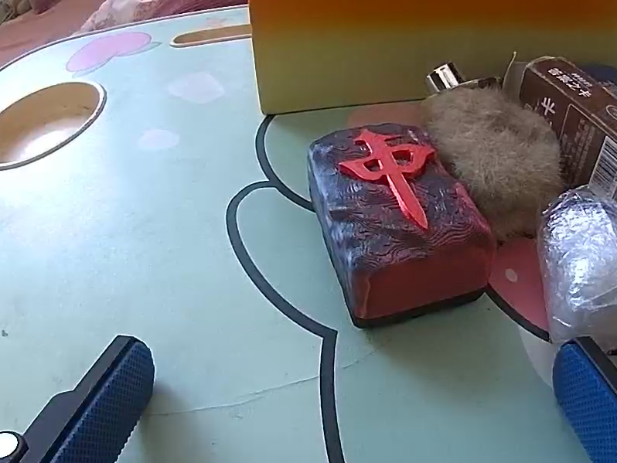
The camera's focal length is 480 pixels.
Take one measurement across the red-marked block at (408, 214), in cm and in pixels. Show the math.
Real span ≈ 4.0 cm
Edge pixels: (325, 242), (469, 194)
Span in pixels = √((469 − 325)² + (242 − 194)²) = 152 px
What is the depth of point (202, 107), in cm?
20.7
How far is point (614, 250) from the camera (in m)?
0.10
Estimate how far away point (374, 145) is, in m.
0.14
